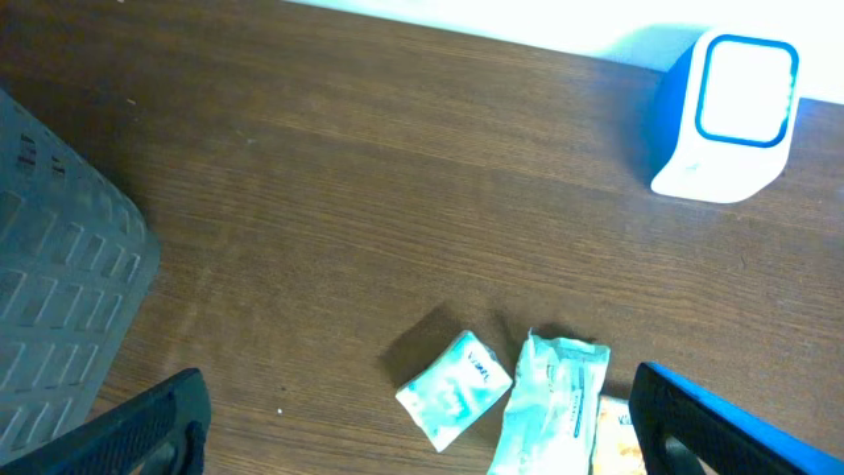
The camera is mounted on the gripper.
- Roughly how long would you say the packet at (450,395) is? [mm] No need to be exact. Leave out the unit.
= 77
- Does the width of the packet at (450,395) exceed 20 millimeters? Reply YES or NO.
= YES
